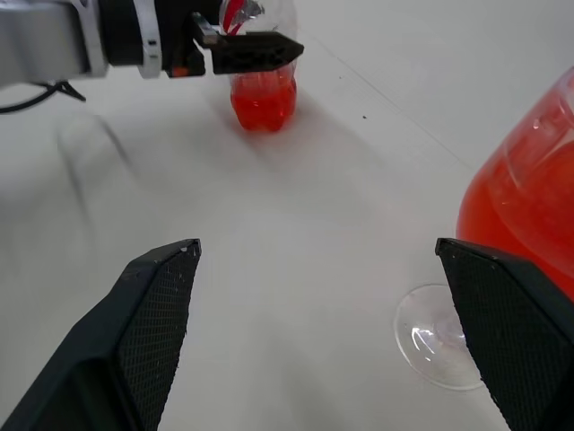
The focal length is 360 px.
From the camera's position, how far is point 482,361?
8.1 cm

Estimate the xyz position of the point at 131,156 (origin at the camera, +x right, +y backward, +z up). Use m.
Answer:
(-0.144, -0.327, 0.054)

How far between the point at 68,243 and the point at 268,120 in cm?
19.8

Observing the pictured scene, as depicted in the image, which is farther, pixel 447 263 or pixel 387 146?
pixel 387 146

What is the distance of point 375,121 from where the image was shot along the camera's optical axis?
0.348m

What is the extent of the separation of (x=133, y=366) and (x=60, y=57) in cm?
22.7

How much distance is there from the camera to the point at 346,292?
0.250 metres

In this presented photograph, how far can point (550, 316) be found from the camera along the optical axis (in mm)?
62

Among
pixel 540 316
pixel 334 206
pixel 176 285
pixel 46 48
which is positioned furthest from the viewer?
pixel 334 206

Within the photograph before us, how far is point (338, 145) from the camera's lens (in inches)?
13.03

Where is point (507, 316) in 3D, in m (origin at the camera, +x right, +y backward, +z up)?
(0.045, -0.073, -0.021)

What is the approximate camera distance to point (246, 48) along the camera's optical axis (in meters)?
0.245

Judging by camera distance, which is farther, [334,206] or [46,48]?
[334,206]

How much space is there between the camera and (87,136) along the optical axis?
13.41 inches

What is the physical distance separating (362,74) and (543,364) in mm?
376

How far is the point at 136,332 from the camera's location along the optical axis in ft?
0.208

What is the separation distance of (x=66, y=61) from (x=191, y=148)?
0.416 feet

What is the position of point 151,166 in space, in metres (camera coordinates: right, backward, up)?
(-0.123, -0.320, 0.043)

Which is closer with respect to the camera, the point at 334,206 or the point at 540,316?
the point at 540,316

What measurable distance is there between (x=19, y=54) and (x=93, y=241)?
0.138 m

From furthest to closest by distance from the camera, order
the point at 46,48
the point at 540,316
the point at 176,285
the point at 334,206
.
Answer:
the point at 334,206, the point at 46,48, the point at 176,285, the point at 540,316

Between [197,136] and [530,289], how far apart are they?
314 mm

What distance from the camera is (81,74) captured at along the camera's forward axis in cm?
22.9
